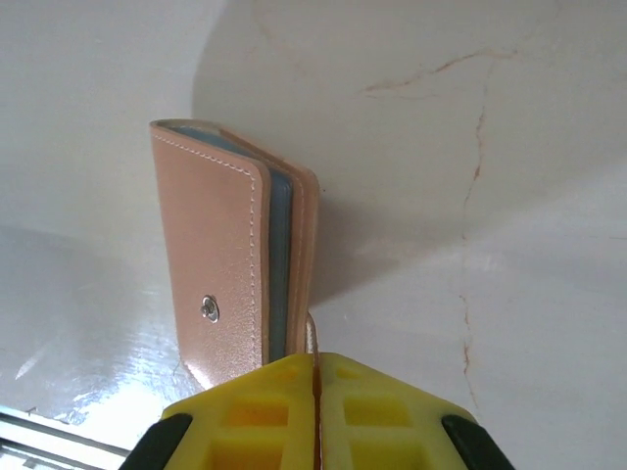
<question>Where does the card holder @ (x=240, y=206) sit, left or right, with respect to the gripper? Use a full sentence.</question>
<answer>To grasp the card holder @ (x=240, y=206), the jaws have to slide left.</answer>
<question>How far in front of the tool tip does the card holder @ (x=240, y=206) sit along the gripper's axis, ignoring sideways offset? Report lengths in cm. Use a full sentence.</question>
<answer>The forward distance from the fingertips along the gripper's axis to the card holder @ (x=240, y=206) is 2.1 centimeters.</answer>
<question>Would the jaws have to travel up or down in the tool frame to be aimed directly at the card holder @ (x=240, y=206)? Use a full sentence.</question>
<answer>To aim directly at the card holder @ (x=240, y=206), the end effector must shift, in its own frame, up.</answer>
